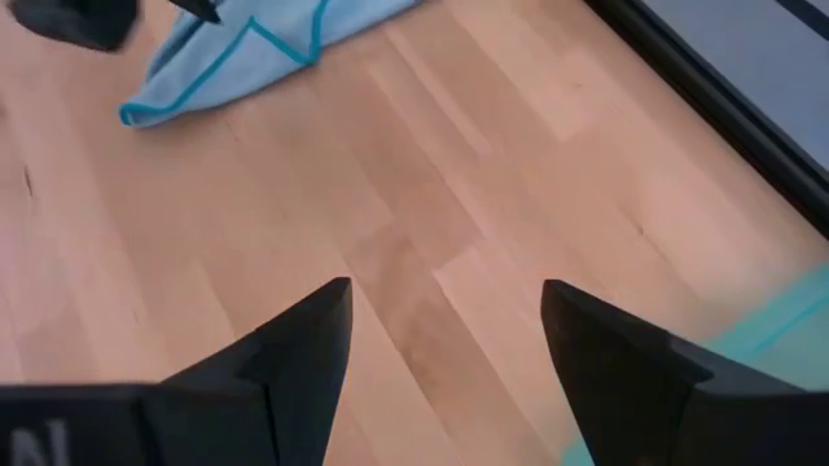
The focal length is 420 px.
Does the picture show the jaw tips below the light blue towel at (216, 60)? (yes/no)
yes
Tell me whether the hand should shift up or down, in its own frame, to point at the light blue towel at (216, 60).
up
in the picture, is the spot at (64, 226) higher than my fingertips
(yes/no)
yes
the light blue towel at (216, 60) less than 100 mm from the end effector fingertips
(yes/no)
no
